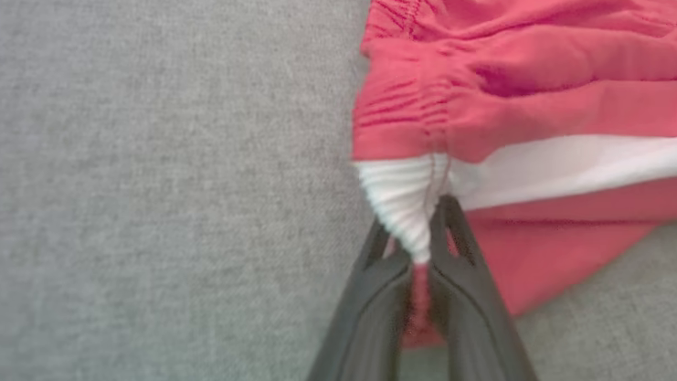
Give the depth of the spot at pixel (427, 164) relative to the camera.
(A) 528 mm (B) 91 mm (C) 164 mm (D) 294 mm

B

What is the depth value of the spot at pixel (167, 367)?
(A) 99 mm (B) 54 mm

A

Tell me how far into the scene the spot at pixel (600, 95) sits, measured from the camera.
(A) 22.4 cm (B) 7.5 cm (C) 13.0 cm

C

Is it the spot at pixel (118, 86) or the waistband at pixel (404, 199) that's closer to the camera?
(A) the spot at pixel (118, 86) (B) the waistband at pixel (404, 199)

B

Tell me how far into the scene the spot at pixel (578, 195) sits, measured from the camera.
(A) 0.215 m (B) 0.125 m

B

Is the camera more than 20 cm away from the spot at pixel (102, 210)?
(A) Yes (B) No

B

